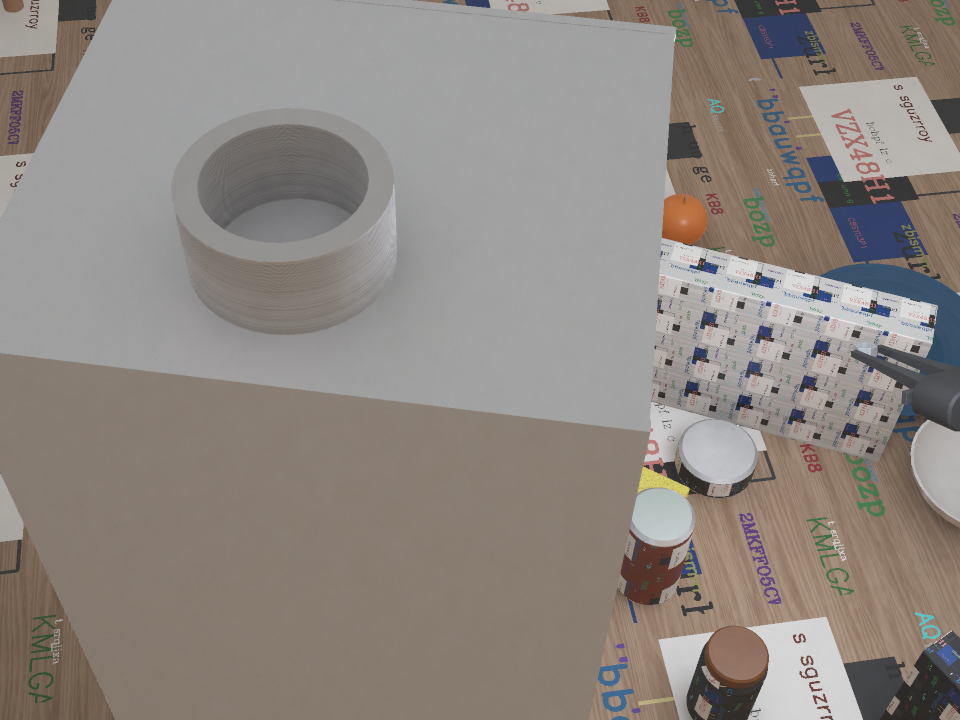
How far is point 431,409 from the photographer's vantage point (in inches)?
22.45

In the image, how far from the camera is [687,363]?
1.410 meters

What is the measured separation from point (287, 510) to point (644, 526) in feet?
2.097

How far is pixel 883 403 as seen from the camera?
136.1 centimetres

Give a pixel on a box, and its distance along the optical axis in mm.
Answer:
[781,349], 1348 mm

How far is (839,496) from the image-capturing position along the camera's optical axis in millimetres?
1406

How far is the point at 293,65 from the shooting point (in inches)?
27.95

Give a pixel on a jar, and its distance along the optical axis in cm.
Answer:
(728,675), 115.2 cm

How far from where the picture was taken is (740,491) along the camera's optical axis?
139.9 cm

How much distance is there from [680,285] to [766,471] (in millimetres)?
245

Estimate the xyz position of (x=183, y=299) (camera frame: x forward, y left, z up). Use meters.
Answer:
(0.603, 0.136, 0.028)

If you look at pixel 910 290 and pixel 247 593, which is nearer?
pixel 247 593

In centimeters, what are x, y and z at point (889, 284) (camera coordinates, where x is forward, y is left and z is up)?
(158.2, -49.3, 9.1)

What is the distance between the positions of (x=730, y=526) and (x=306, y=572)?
771 mm

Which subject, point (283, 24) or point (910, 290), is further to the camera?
point (910, 290)

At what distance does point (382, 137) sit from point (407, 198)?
0.047m

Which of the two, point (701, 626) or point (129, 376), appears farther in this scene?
point (701, 626)

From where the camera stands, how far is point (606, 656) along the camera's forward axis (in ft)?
4.210

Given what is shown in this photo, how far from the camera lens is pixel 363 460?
23.94 inches
